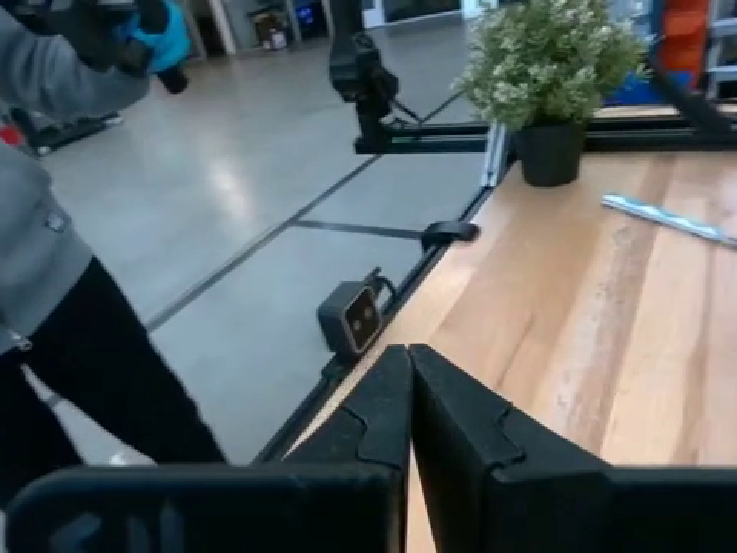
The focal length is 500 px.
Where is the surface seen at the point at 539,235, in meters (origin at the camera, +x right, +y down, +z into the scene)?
(0.172, -0.041, 0.505)

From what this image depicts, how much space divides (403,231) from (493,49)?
1.816 metres

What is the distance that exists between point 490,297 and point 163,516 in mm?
420

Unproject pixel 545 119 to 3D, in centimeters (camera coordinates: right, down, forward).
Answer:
(18.6, -16.6, 52.6)

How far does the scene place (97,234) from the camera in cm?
313.6

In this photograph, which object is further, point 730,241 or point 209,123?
point 209,123

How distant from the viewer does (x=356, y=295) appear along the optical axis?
1.285 feet

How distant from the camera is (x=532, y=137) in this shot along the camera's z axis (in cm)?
55.1

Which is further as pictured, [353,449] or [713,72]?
[713,72]

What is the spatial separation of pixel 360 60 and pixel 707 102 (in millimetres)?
448

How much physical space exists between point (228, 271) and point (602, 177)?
2.012m

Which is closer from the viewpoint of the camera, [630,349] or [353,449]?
[353,449]

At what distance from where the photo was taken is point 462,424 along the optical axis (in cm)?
6.9

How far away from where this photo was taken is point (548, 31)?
0.473 m

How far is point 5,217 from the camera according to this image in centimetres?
55.7

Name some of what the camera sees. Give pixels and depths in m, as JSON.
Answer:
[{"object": "grey sleeve", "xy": [36, 80], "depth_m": 0.549}]

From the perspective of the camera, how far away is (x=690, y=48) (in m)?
2.124

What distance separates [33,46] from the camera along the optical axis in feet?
1.747
